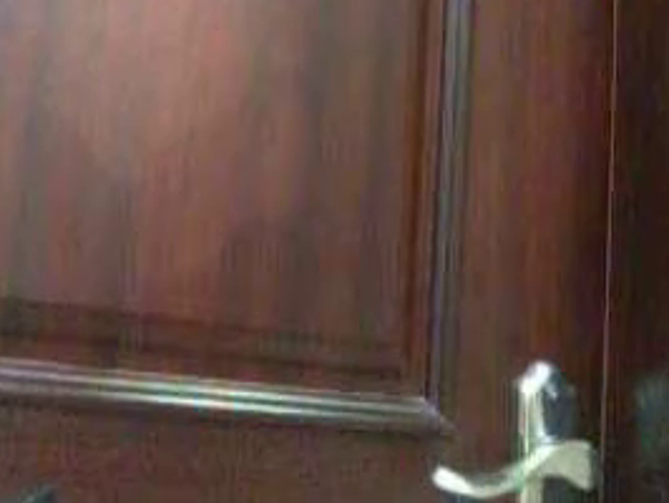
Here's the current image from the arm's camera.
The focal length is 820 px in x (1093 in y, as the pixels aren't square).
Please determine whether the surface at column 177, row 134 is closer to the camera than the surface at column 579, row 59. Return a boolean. true
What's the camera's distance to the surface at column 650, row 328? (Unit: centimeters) Depth: 56.8 cm.
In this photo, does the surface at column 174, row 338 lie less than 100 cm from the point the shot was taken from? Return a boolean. true
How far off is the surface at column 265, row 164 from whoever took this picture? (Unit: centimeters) It's roughly 53.0 cm from the lens.
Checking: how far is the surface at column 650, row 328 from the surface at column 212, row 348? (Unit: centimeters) About 28.5 cm.
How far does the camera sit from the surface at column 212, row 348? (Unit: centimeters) The camera is 51.2 cm from the surface at column 212, row 348.
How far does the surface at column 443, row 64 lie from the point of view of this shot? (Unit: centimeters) Maybe 57.7 cm.
